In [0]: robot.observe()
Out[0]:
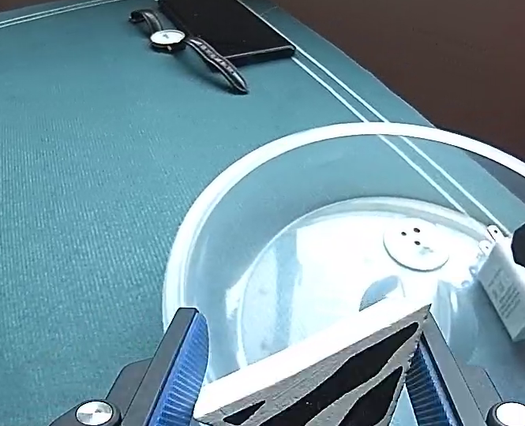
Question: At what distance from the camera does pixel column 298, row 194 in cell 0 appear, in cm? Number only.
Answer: 26.0

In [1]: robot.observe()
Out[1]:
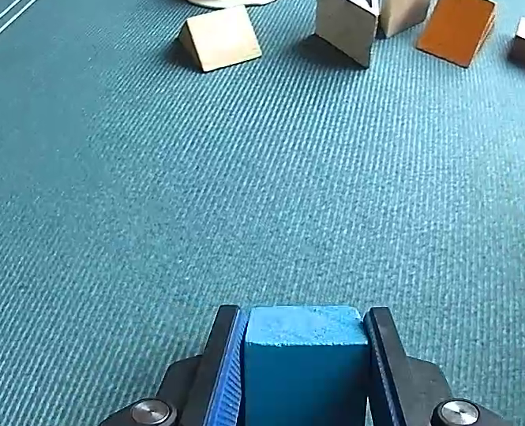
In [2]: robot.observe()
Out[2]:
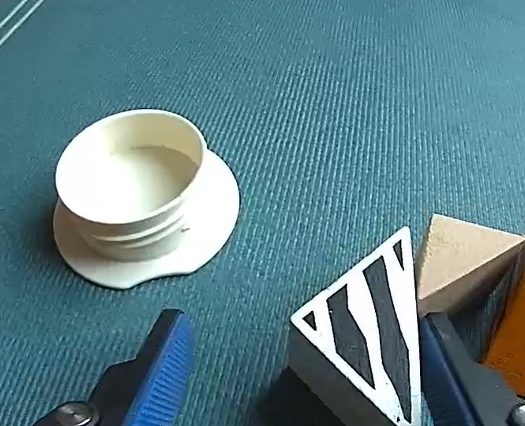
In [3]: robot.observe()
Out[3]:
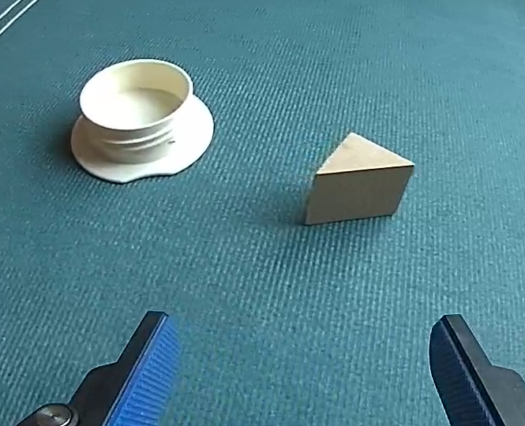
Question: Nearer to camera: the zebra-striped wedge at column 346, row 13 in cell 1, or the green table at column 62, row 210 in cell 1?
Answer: green table

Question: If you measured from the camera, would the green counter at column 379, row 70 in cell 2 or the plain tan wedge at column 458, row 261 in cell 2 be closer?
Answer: plain tan wedge

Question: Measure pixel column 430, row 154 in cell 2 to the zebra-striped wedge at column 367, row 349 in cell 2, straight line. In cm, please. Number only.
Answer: 10.3

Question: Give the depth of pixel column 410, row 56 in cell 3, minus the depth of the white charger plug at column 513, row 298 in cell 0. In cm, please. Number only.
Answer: 6.7

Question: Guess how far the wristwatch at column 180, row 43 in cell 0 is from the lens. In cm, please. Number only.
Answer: 39.4

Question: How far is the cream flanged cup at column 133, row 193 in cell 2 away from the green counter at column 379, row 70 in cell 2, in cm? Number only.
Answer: 12.7

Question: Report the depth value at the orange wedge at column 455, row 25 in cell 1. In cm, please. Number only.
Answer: 22.0

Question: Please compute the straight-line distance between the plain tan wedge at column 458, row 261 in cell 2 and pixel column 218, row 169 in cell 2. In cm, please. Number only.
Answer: 8.9

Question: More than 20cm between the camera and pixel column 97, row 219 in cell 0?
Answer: yes

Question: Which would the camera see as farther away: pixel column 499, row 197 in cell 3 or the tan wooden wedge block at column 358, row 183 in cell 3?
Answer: pixel column 499, row 197 in cell 3

